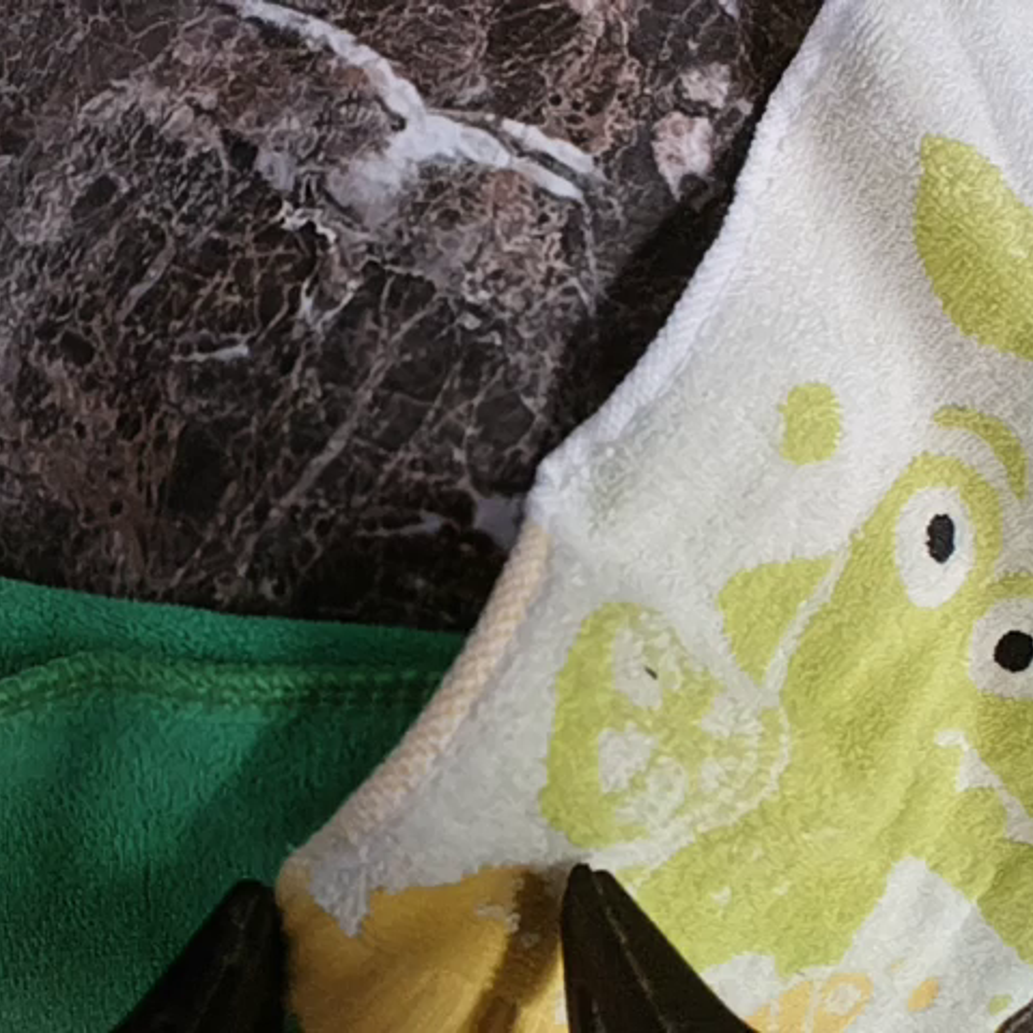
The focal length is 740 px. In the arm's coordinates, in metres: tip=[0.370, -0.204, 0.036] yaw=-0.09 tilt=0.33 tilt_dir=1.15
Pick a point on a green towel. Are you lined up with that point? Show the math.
Green towel: at (7, 786)
Where the gripper would land: (425, 909)
Gap right in the image: about -0.056 m
Gap up in the image: about 0.020 m
Image right, in the arm's axes = (cos(yaw), sin(yaw)) = (cos(-0.09), sin(-0.09)) = (0.996, -0.090)
Image up, in the arm's axes = (-sin(yaw), cos(yaw)) = (0.090, 0.996)
Move = gap right * image right + gap up * image up = -0.056 * (0.996, -0.090) + 0.020 * (0.090, 0.996) = (-0.054, 0.025) m
Target = tip + move = (0.370, -0.204) + (-0.054, 0.025) = (0.316, -0.179) m
Length of the move = sqrt((-0.054)^2 + 0.025^2) = 0.060 m
Lined up (within 0.02 m)? 0.060 >= 0.02, so no
